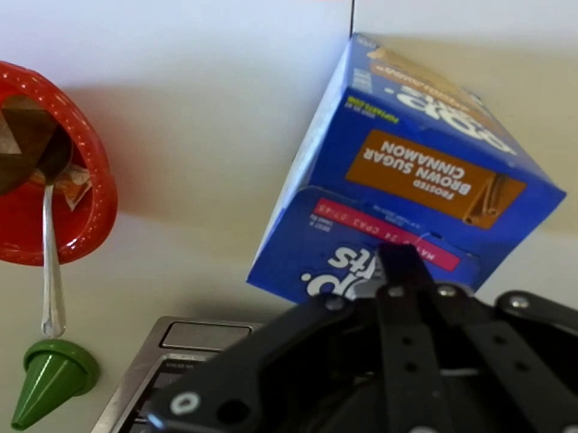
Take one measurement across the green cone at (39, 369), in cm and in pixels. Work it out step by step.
Real size ≈ 6.3 cm
Edges: (27, 350), (61, 405)
Size in the image = √((61 - 27)² + (405 - 350)²) = 65 px
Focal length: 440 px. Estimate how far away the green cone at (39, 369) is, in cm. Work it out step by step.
Distance = focal length × real size / size in the image = 440 × 6.3 / 65 = 42.6 cm
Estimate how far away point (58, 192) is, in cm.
32.4
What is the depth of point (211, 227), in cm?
34.5
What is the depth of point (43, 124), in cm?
29.4
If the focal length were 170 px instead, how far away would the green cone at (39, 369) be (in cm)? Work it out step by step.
Distance = focal length × real size / size in the image = 170 × 6.3 / 65 = 16.5 cm
